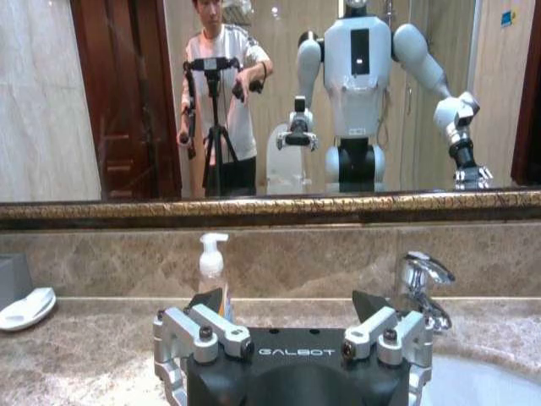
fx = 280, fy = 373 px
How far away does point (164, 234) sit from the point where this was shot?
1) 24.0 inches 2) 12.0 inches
1

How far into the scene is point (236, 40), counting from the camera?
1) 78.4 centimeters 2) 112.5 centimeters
2

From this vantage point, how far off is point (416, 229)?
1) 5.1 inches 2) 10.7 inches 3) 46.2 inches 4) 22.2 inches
4

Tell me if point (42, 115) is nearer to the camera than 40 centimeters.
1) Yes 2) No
2

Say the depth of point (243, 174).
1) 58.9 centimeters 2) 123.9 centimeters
2

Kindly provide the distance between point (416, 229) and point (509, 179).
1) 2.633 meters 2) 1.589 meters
2

